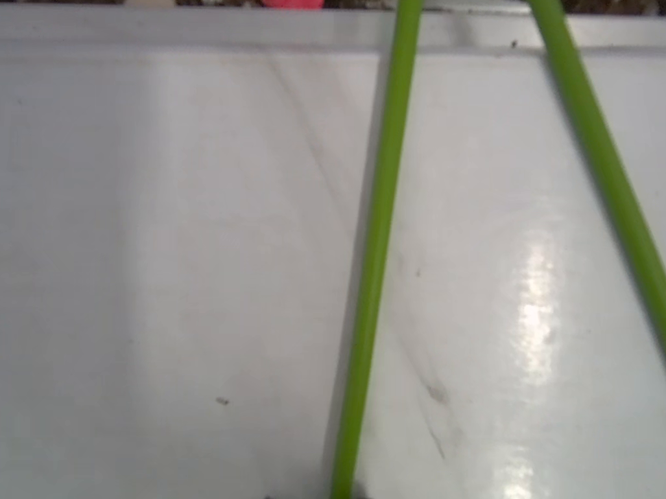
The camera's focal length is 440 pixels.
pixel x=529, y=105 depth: 9.3cm.
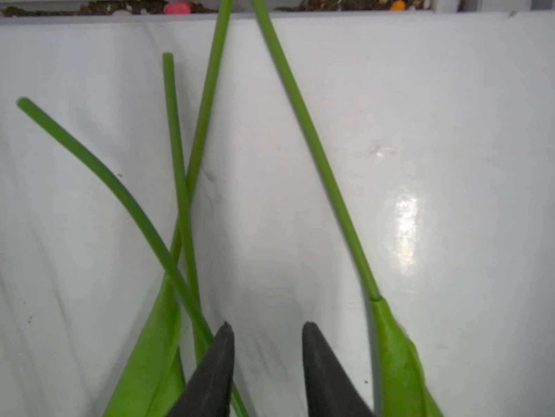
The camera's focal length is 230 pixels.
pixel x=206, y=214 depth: 11.0cm.
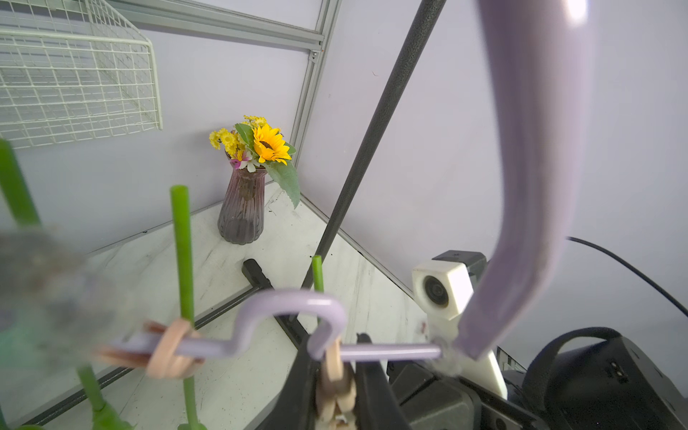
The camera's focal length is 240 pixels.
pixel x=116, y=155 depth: 40.6cm.
